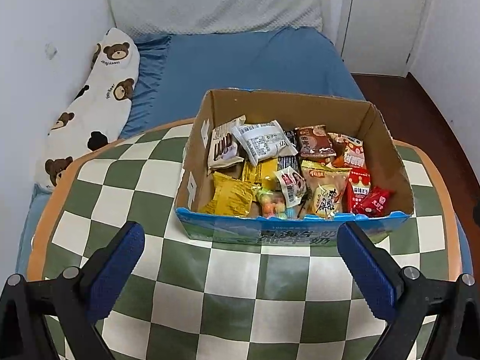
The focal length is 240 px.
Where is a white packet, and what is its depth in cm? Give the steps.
Location: (264, 141)
Endpoints: (259, 123), (269, 158)
Size in the image = sqrt((269 - 259)**2 + (158 - 123)**2) = 36 px
Physical size ~ 6.2 cm
Depth = focal length * physical size / size in the image = 240 * 6.2 / 36 = 41.3 cm
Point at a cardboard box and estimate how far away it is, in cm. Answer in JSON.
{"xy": [358, 119], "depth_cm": 43.6}
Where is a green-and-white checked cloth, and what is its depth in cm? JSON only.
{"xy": [202, 316], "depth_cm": 28.9}
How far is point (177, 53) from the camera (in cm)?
130.4
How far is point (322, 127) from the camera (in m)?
0.454
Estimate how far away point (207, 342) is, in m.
0.268
